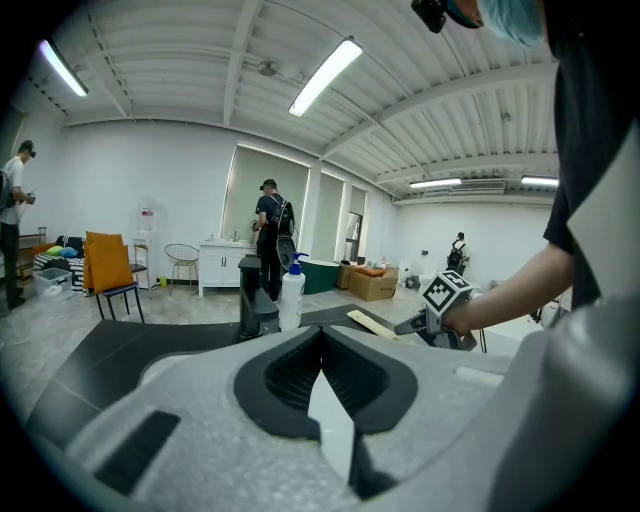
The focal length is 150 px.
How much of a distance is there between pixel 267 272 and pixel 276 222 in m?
0.71

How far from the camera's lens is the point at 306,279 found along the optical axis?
2663mm

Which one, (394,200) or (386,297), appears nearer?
(386,297)

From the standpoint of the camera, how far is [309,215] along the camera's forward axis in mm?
3227

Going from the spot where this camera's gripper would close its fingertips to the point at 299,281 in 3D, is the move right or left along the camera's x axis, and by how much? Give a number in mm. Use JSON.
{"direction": "left", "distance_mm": 59}

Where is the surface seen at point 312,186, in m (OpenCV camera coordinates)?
(-0.168, -1.479, 3.174)

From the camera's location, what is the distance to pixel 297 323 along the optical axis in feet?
1.24

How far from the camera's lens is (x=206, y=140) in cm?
189.7

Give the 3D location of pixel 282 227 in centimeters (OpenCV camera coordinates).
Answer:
(-48.7, -33.4, 190.8)

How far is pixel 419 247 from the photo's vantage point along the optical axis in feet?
13.42

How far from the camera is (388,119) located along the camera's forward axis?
1.55m

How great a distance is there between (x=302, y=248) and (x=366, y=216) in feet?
7.18

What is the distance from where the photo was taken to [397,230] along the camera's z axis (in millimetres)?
4711

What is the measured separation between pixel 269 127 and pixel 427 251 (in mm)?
4942

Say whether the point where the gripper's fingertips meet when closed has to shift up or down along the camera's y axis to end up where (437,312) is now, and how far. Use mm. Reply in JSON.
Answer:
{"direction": "down", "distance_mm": 59}

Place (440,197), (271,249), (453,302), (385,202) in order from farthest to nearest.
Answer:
(385,202)
(440,197)
(271,249)
(453,302)

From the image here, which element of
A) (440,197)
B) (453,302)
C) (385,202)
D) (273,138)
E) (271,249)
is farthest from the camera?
(385,202)

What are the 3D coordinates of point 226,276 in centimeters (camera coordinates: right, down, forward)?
(-139.3, 34.8, 202.8)

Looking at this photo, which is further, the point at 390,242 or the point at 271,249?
the point at 390,242

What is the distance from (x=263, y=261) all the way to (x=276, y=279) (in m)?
0.33

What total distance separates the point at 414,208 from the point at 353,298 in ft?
12.01

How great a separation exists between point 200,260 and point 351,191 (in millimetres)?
3634

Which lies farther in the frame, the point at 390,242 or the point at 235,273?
the point at 390,242

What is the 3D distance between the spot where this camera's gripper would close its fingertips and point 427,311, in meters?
0.27

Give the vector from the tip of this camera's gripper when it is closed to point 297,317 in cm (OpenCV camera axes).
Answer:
(-6.7, 11.5, 26.4)

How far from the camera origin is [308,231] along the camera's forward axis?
10.668ft

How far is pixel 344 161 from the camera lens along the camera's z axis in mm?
3180
